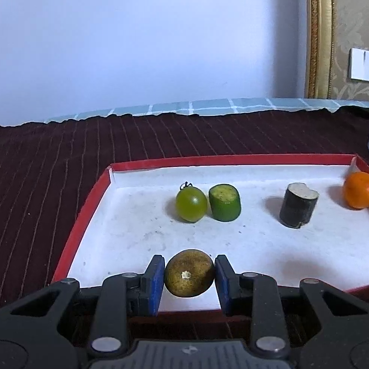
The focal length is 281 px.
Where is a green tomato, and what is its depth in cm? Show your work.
Location: (191, 203)
Opposite edges: (183, 221), (198, 188)
Apparent size = sqrt((198 - 183)**2 + (221 - 188)**2) = 36 px
True size ~ 3.5 cm
Distance from the camera = focal length * true size / apparent size = 281 * 3.5 / 36 = 27.3 cm
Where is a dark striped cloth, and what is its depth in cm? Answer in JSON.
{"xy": [23, 189], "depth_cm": 35.5}
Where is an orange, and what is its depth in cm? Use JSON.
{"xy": [360, 189], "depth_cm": 26.3}
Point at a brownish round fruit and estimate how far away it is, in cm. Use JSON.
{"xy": [190, 278], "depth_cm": 13.2}
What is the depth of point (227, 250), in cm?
24.9
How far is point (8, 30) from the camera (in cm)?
71.1
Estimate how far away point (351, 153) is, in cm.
38.9
